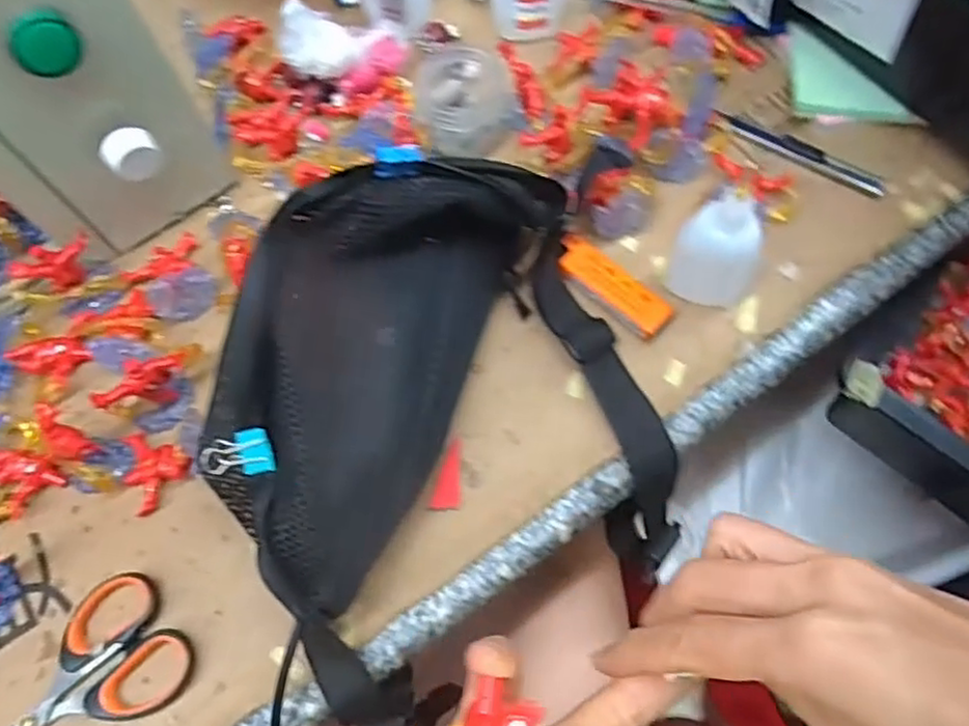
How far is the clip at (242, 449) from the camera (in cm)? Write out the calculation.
Edges: (199, 464), (272, 447)
Actual span across the line of sight ~ 3.3 cm
Span in the image = sqrt((272 - 199)**2 + (464 - 447)**2) = 75 px
Focal length ~ 710 px
Distance = focal length * actual span / span in the image = 710 * 3.3 / 75 = 31.2 cm
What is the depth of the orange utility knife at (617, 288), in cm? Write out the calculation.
Edges: (564, 243), (665, 327)
Actual span across the line of sight ~ 7.5 cm
Span in the image = sqrt((665 - 564)**2 + (327 - 243)**2) = 131 px
Distance = focal length * actual span / span in the image = 710 * 7.5 / 131 = 40.6 cm
